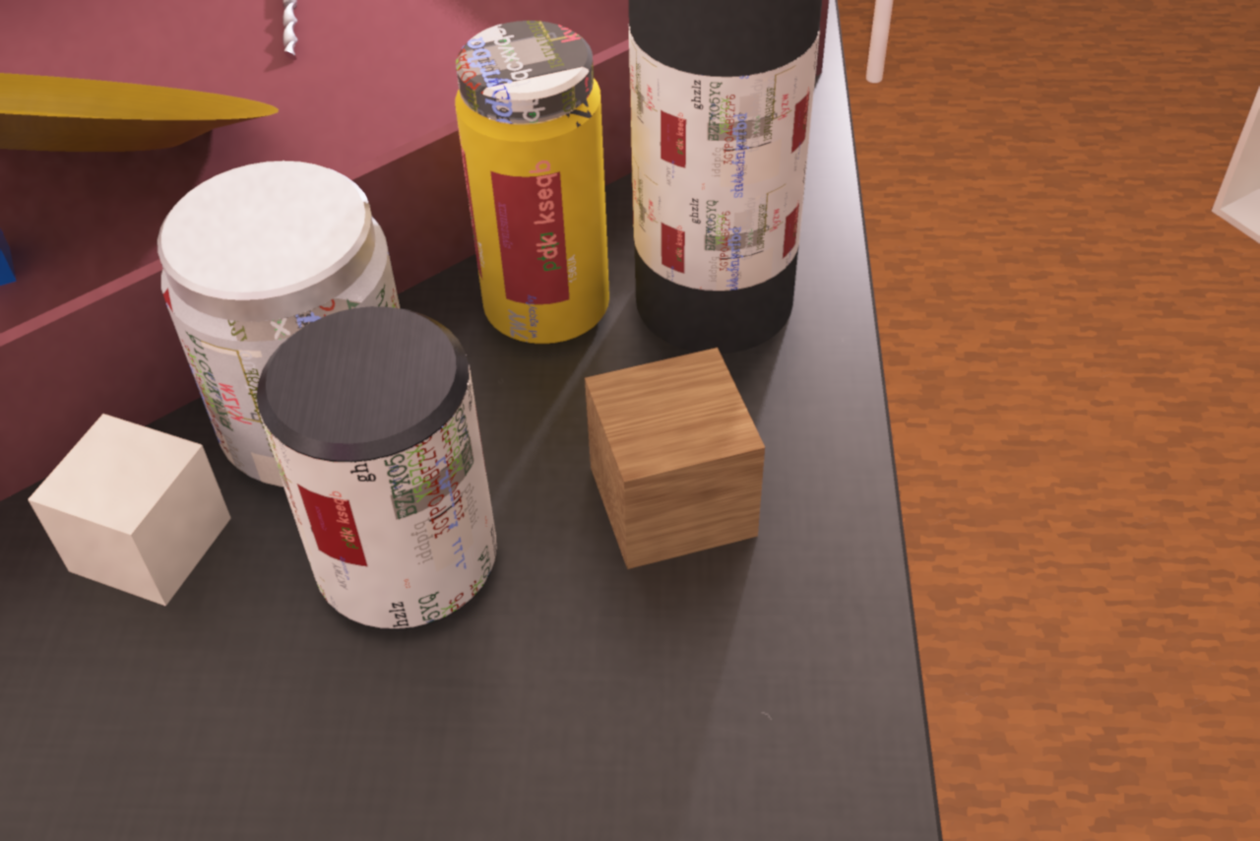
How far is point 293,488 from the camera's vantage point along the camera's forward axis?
18.68 inches

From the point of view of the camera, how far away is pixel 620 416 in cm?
52.5

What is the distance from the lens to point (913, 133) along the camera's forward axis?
88.58 inches

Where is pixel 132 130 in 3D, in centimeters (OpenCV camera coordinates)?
(-22.3, -13.0, 60.2)

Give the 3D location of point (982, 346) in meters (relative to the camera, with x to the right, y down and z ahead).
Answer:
(0.502, -0.106, 1.916)

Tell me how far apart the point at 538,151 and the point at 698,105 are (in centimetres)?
6.7

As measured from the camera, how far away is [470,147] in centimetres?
55.4

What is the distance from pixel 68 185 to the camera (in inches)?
28.09

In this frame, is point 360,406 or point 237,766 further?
point 237,766

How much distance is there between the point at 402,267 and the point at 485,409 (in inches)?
3.64

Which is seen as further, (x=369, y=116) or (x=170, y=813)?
(x=369, y=116)

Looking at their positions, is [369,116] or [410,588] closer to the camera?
[410,588]

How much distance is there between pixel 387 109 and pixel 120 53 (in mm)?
176

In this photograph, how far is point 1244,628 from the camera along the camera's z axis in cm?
159.5

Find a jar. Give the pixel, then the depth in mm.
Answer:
(264,282), 496 mm

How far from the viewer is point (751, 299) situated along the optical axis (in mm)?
603

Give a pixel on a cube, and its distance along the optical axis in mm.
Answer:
(674,457), 510 mm

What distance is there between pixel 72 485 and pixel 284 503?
87 mm

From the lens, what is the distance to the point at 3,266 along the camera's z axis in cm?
65.5
